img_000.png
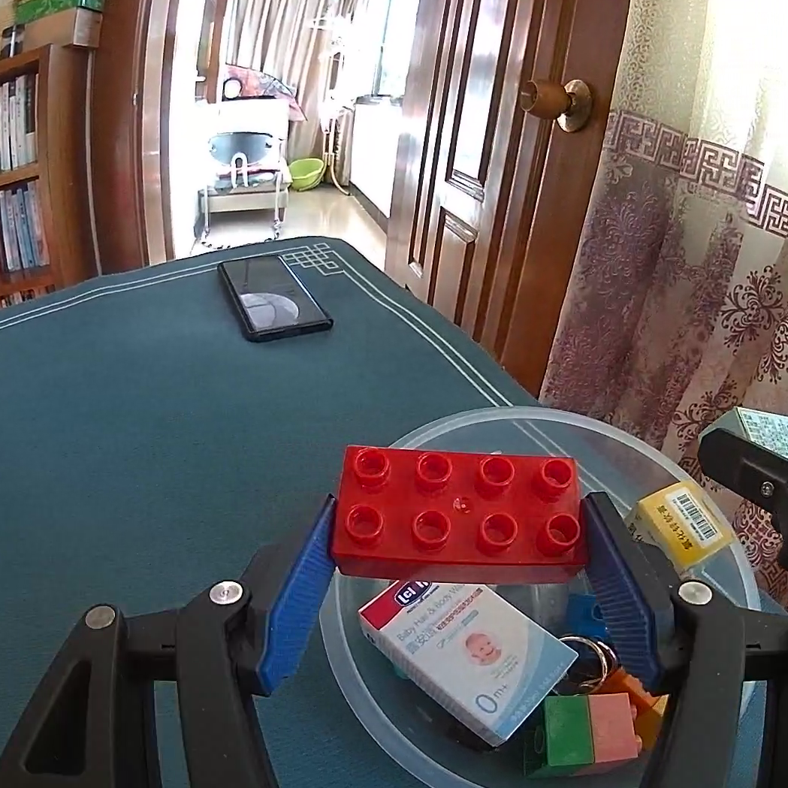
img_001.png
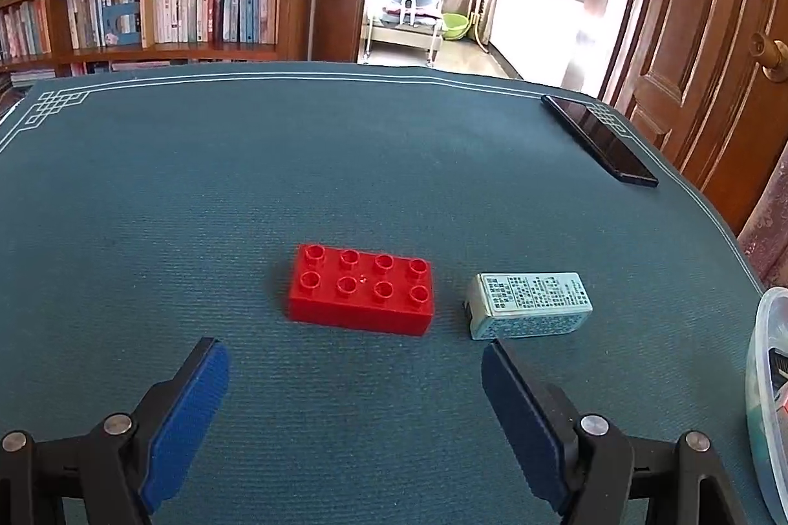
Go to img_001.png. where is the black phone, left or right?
right
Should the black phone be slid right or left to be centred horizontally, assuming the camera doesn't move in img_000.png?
right
